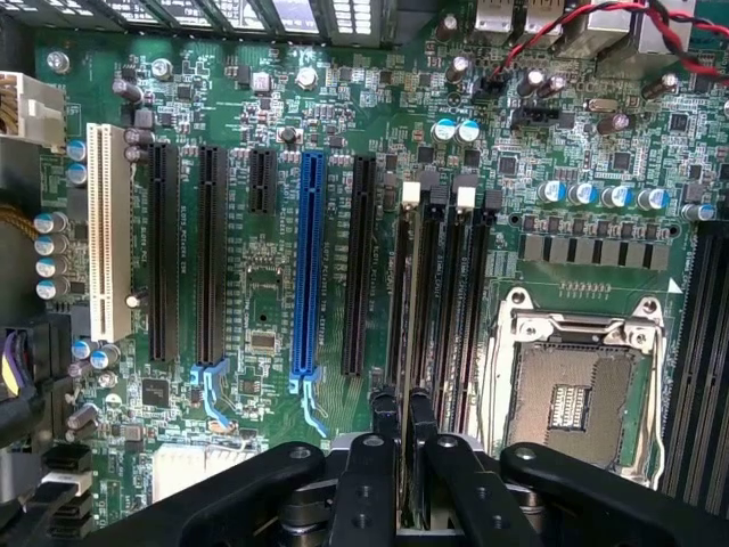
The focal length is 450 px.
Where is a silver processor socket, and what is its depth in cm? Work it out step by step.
Position in the image: (574, 394)
Edge pixels: (485, 359), (659, 392)
Size in the image = √((659 − 485)² + (392 − 359)²) = 177 px
Actual size ≈ 7.8 cm
Distance from the camera = focal length × actual size / size in the image = 450 × 7.8 / 177 = 19.8 cm
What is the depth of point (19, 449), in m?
0.177
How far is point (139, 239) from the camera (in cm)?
19.0
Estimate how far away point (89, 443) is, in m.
0.205
